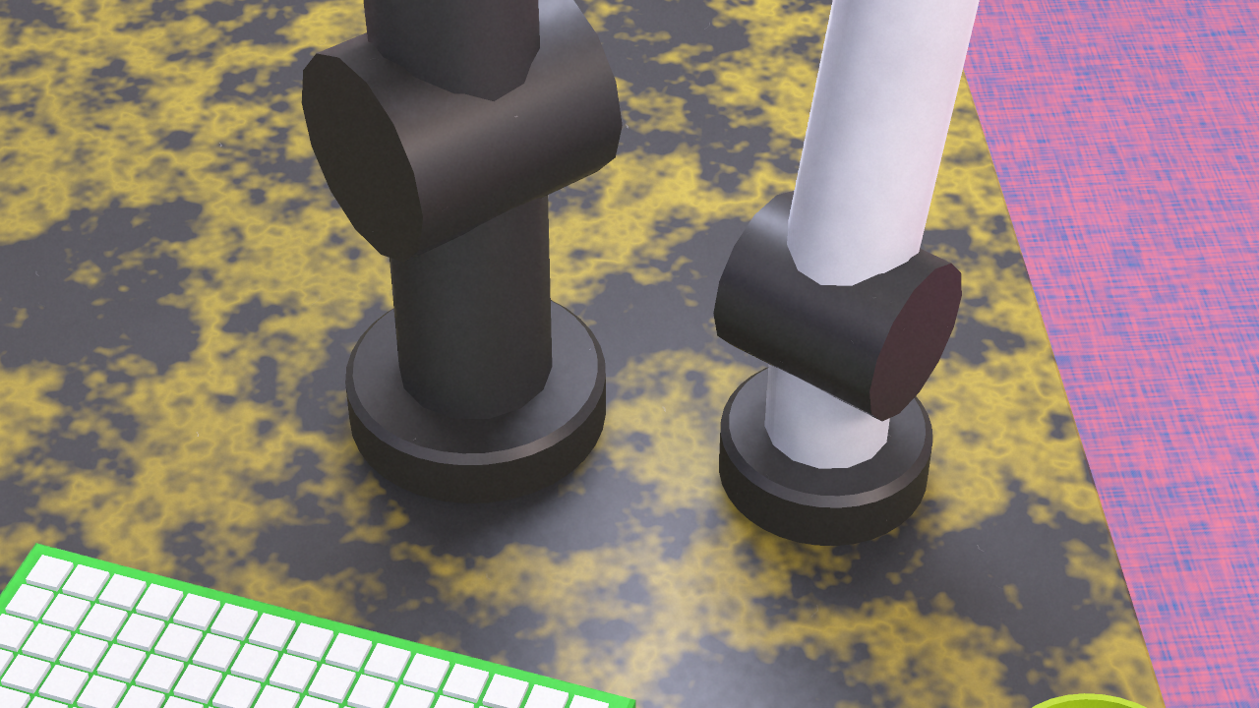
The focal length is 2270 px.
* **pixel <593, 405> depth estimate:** 112.6 cm.
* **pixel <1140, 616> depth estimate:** 187.1 cm.
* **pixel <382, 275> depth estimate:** 124.4 cm.
